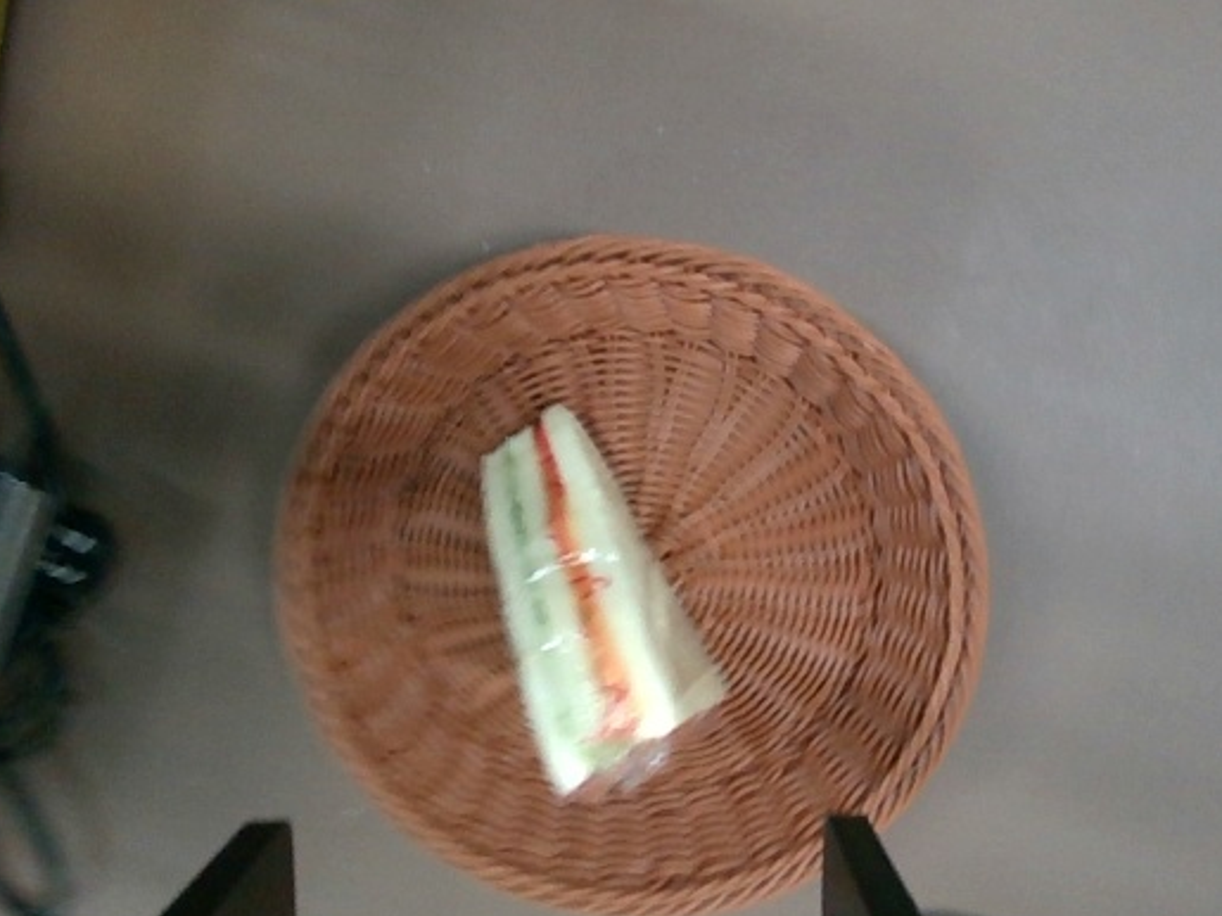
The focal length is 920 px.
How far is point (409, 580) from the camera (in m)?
0.426
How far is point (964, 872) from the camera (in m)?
0.453
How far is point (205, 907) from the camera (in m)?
0.113
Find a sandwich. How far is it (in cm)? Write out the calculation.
Position in the image: (584, 608)
Opposite edges: (509, 640), (655, 561)
Span in pixels = sqrt((655 - 509)^2 + (640 - 561)^2) = 166 px
True span: about 6.5 cm
Depth = focal length * true span / span in pixels = 920 * 6.5 / 166 = 36.0 cm
